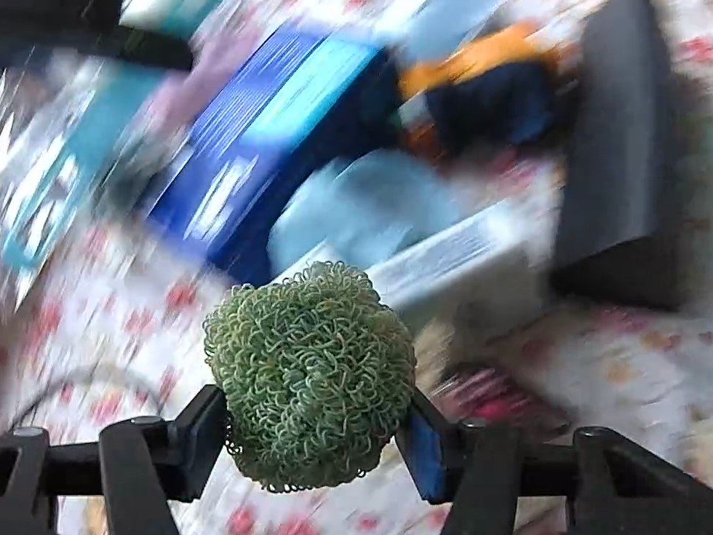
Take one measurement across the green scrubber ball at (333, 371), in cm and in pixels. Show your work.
Physical size ≈ 4.7 cm
Opposite edges: (226, 398), (413, 352)
Size in the image = √((413 - 226)² + (398 - 352)²) = 193 px
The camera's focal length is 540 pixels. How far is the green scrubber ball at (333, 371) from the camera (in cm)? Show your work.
Depth = focal length · physical size / size in the image = 540 · 4.7 / 193 = 13.2 cm
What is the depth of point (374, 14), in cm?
36.2
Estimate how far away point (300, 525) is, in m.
0.231
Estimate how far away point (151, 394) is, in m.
0.301
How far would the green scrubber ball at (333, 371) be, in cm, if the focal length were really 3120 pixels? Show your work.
Depth = focal length · physical size / size in the image = 3120 · 4.7 / 193 = 76.0 cm
